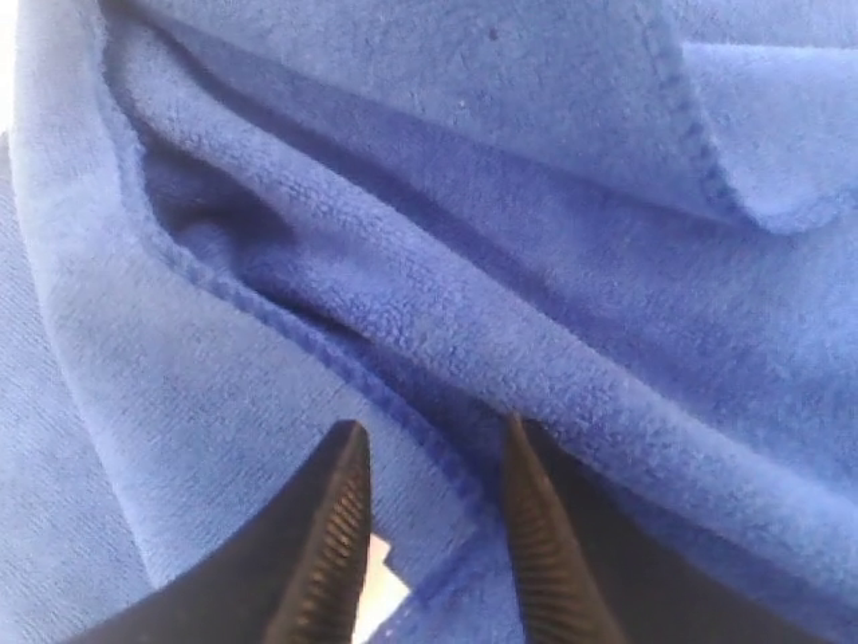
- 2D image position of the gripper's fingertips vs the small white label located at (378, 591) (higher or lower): Higher.
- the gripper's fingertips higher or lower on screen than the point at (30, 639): Higher.
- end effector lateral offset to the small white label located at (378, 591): Left by 0.010 meters.
